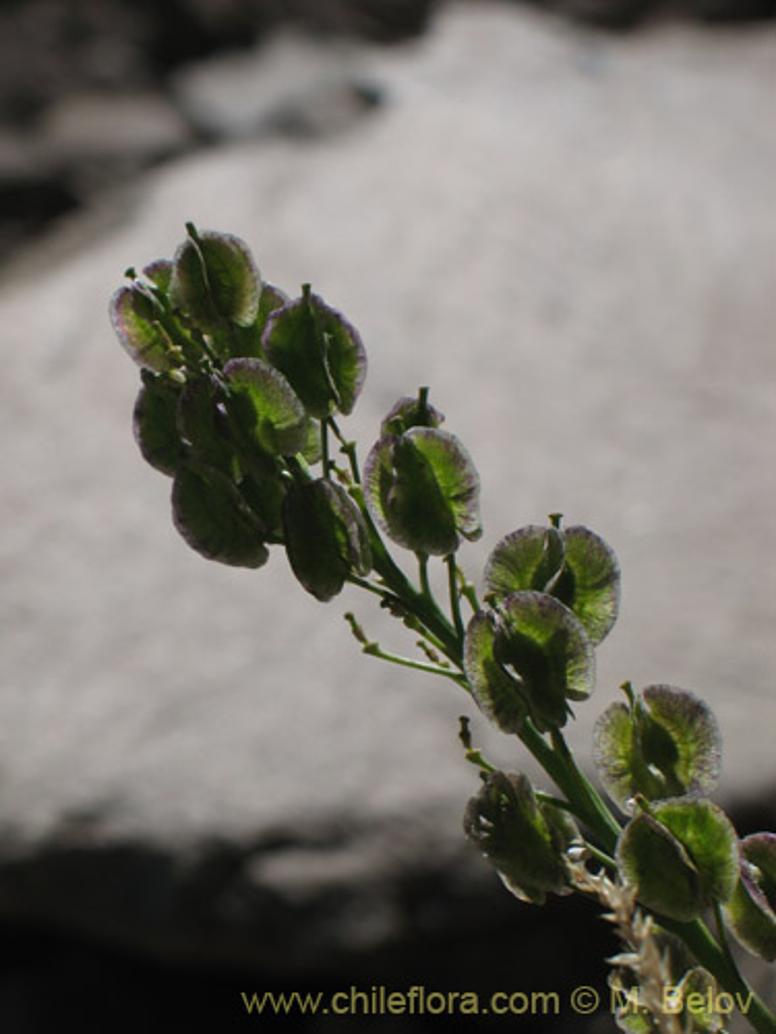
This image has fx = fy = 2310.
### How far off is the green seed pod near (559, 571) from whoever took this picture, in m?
I'd say 0.183m.

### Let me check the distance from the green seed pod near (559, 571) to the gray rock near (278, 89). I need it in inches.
That's roughly 27.8in.

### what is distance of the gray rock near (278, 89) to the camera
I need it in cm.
Roughly 86.8cm from the viewpoint.

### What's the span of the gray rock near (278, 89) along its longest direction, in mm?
I'd say 72mm.

